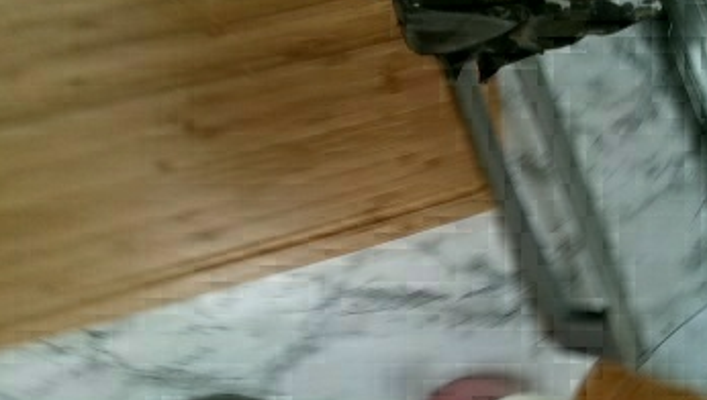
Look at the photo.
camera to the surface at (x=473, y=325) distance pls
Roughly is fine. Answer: 46cm.
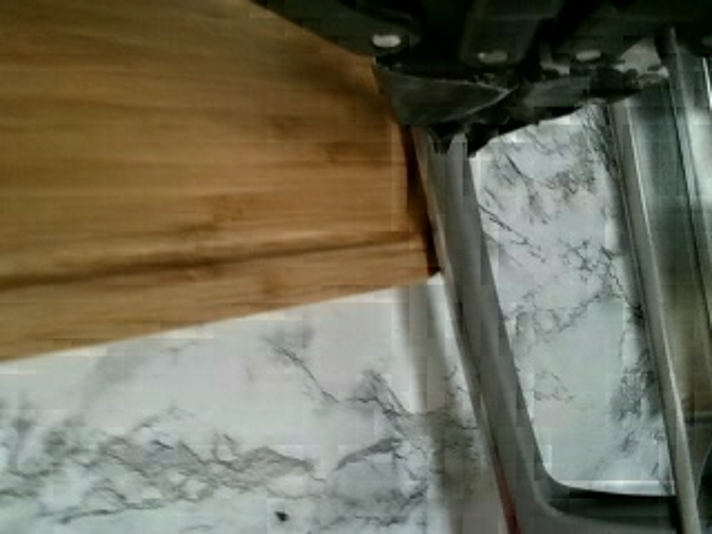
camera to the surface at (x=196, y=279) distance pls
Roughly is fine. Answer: 17cm.
